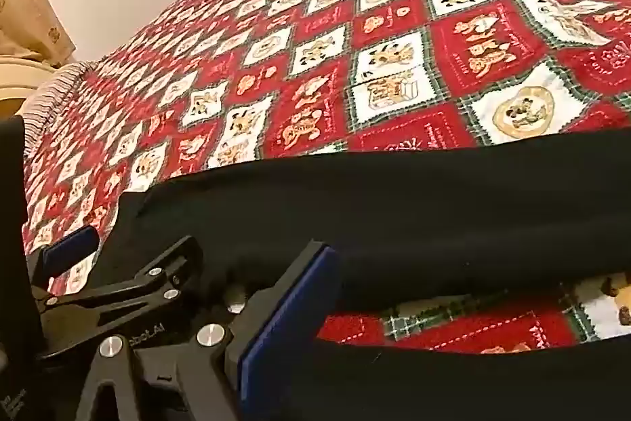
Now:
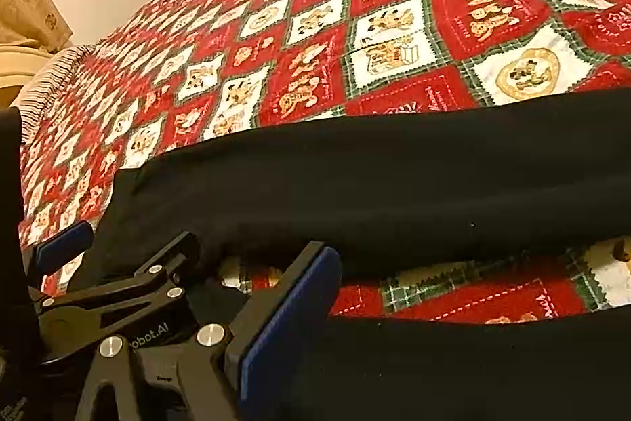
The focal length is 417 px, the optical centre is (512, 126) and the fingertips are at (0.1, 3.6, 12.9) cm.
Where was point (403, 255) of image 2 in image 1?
[403, 288]
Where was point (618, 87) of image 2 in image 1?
[610, 128]
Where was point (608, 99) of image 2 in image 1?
[601, 138]
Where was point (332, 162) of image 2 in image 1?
[335, 196]
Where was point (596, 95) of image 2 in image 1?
[589, 134]
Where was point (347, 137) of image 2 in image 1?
[349, 170]
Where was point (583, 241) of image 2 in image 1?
[573, 277]
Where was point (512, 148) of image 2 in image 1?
[509, 186]
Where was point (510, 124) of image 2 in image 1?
[507, 162]
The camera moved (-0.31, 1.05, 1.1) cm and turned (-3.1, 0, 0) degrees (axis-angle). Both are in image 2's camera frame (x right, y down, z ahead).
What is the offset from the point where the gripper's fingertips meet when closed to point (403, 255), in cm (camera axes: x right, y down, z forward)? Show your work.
Same point in image 1: (403, 288)
Lens distortion: too large to triangulate
Estimated depth: about 22.1 cm
Right of the camera: about -6.1 cm
Down from the camera: about 7.3 cm
From the fingertips = (right, down, depth) - fingertips = (-6.1, 7.3, 22.1) - (0.1, 3.6, 12.9) = (-6.2, 3.7, 9.2) cm
If I closed now, would that point be between the fingertips? no
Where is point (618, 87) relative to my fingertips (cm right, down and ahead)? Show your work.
Same point in image 1: (610, 128)
Lens distortion: small
With the camera's turn undone = (610, 128) rotated by (3.1, 0, 0) degrees = (610, 105)
Parallax in y = 105 - 87 = 18 px
Pixels from centre = 105 - 126 = -21 px
Depth = (focal length * move down - pixels from centre * move ahead) / parallax = (417 * 1.05 - (-21) * 1.1) / 18 = (437.85 - (-23.1)) / 18 = 460.95 / 18 = 25.6 cm
Right of the camera: about 6.7 cm
Down from the camera: about -2.4 cm
From the fingertips = (right, down, depth) - fingertips = (6.7, -2.4, 25.6) - (0.1, 3.6, 12.9) = (6.6, -6.0, 12.7) cm
If I closed now, would that point be between the fingertips? no
